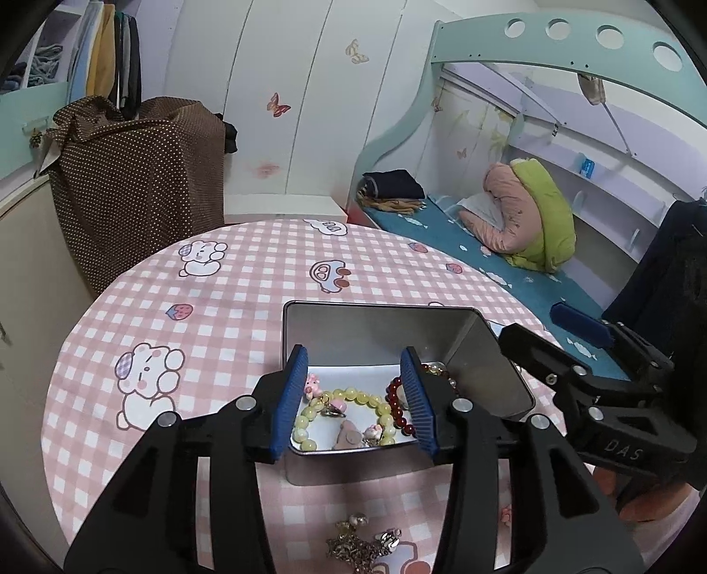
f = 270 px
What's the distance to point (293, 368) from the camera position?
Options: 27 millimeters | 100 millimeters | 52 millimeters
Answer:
100 millimeters
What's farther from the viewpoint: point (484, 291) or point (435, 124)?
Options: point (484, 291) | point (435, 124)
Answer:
point (435, 124)
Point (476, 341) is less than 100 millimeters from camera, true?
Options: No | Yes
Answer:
No
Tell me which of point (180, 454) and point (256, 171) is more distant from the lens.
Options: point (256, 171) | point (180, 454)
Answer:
point (256, 171)
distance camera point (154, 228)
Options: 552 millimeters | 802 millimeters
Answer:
552 millimeters
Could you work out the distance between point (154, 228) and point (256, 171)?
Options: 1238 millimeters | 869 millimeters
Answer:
869 millimeters
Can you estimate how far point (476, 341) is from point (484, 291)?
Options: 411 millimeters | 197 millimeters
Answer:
197 millimeters
